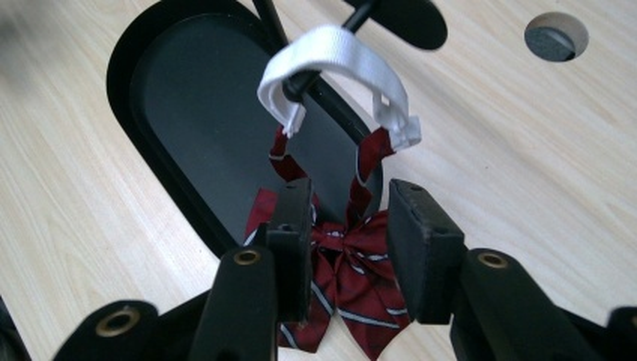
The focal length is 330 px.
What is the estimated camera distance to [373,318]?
0.23 m

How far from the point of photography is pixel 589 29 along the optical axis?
275 mm

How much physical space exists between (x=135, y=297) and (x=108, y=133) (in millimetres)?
163

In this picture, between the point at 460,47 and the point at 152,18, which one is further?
the point at 152,18

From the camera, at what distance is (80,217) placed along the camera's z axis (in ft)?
1.00

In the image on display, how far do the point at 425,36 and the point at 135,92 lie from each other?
1.043 feet

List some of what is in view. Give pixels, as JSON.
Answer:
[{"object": "dark red striped bow tie", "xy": [353, 286]}]

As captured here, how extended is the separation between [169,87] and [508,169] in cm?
31.7

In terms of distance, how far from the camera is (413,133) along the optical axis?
5.14 inches

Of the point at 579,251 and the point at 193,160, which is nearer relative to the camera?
the point at 579,251

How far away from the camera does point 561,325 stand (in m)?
0.05

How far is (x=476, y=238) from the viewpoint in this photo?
0.25 m

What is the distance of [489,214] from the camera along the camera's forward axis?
252 millimetres

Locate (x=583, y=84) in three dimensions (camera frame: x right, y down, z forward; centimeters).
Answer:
(21.7, -7.8, 26.5)

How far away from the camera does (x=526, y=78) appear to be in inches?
10.77

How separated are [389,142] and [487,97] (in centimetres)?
18.6

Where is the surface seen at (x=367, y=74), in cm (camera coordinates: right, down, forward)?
(1.4, -3.1, 9.5)

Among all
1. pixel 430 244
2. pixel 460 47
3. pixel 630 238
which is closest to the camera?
pixel 430 244
